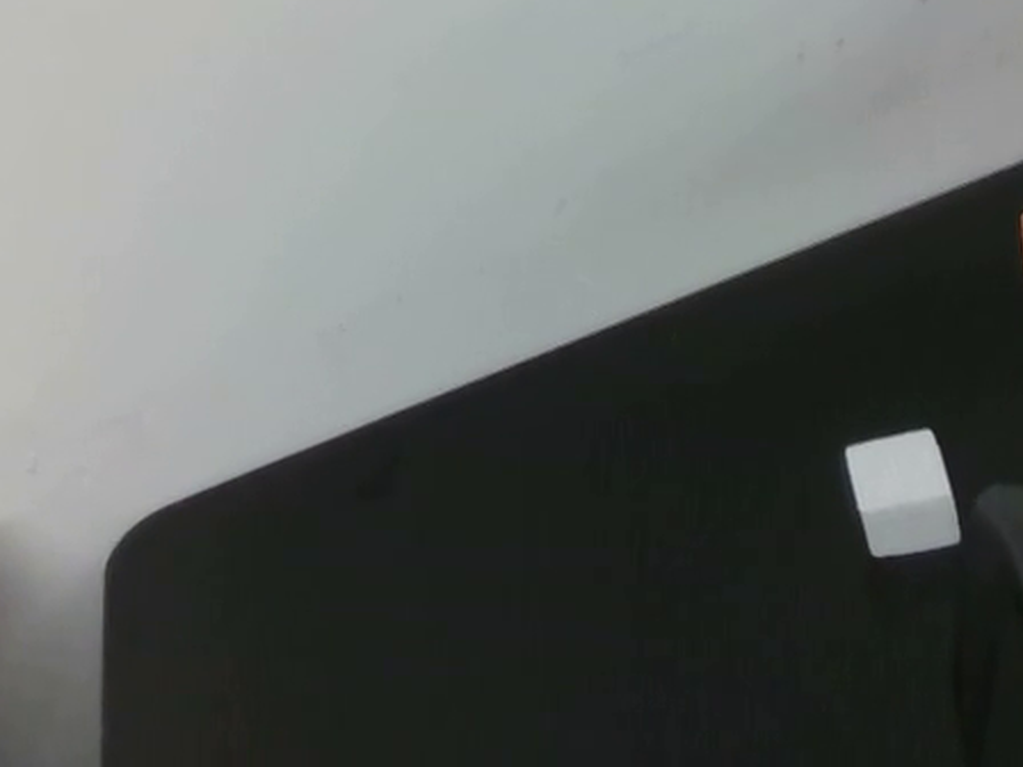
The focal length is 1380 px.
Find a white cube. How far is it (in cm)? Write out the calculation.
Position in the image: (896, 471)
Edges: (889, 436), (916, 552)
Apparent span = √((916 - 889)² + (552 - 436)²) = 119 px
Real span ≈ 4.3 cm
Depth = focal length × real span / apparent span = 1380 × 4.3 / 119 = 49.9 cm
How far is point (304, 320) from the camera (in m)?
0.632
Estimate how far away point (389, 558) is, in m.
0.590
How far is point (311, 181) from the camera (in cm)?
59.8
